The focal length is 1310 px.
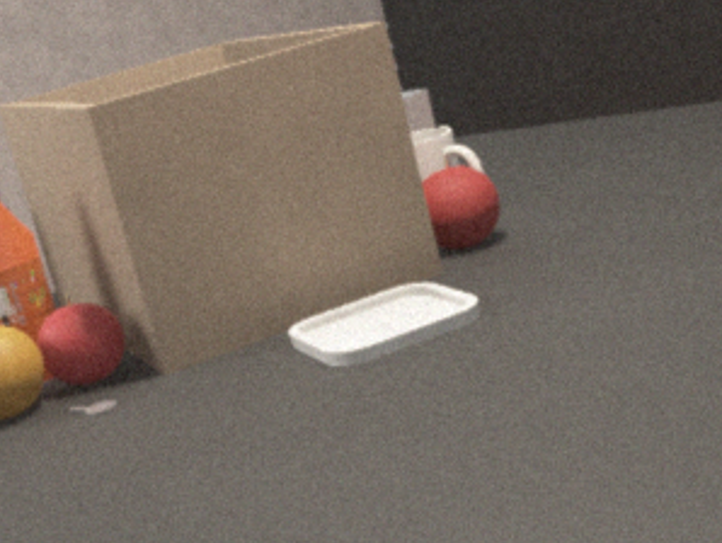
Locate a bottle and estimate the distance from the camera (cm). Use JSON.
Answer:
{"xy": [6, 265], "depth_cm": 108.6}

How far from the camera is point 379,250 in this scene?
43.70 inches

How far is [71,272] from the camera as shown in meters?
1.260

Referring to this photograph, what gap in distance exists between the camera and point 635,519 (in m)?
0.623

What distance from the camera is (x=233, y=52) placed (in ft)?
4.558

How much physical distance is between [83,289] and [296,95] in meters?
0.315

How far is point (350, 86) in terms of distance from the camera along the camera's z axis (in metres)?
1.081

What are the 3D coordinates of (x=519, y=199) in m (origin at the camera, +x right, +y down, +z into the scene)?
(0.161, -0.073, 1.345)

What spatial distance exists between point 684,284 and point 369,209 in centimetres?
27.7

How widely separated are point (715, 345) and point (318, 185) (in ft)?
1.249

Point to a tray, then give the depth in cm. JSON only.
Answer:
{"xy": [384, 323], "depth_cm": 102.5}

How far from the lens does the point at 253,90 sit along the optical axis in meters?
1.045

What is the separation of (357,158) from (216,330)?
0.185 metres

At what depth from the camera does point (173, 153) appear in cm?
102.2

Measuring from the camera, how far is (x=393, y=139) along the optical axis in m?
1.104

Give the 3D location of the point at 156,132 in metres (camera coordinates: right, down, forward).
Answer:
(-0.159, -0.108, 1.014)
